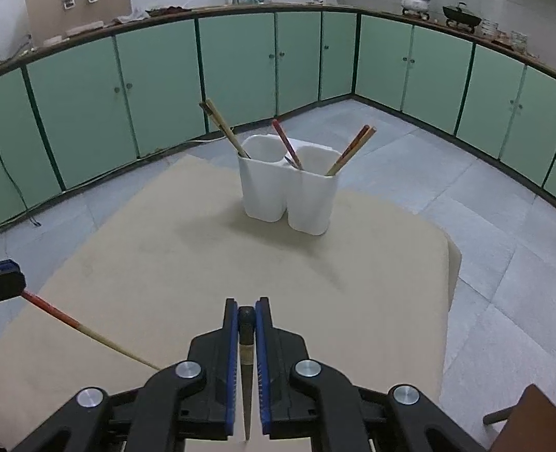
depth of point (403, 105): 2159 mm
direct distance point (243, 435)–point (137, 199): 459 mm
point (403, 105) / point (225, 243) distance: 2181 mm
point (225, 243) camera distance: 485 mm
point (243, 435) distance to camera: 277 mm
